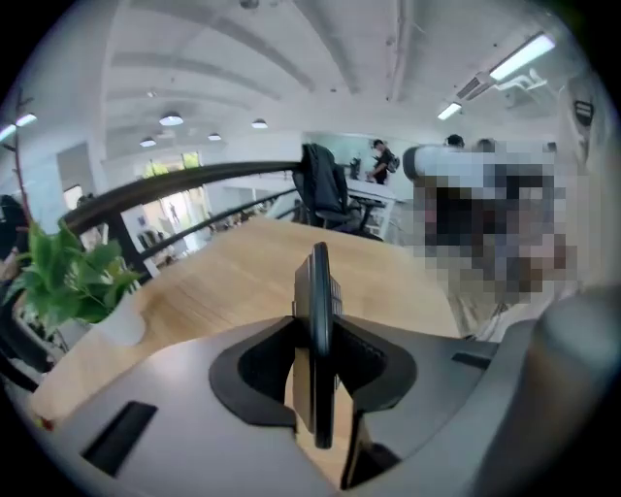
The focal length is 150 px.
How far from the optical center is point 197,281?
1.098 ft

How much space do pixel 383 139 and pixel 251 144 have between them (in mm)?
5624

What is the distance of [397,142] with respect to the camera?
14.598 ft

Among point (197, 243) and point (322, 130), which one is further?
point (197, 243)

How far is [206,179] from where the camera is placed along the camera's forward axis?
0.527m

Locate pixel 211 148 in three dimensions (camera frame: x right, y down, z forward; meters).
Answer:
(-4.858, -4.894, 5.666)

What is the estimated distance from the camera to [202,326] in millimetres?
237

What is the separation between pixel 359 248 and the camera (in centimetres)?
51.7

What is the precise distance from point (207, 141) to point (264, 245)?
864.8 centimetres

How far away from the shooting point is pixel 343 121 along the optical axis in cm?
465.9

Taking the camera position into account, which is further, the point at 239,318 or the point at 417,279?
the point at 417,279

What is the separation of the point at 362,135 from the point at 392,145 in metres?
1.269

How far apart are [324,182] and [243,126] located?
6.934m

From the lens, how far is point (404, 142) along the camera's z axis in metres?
4.339

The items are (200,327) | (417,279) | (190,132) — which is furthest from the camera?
(190,132)

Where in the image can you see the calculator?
[318, 282]

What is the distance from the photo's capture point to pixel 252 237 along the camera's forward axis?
545 mm

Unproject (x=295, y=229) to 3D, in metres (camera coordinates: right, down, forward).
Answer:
(-0.058, -0.072, 0.615)
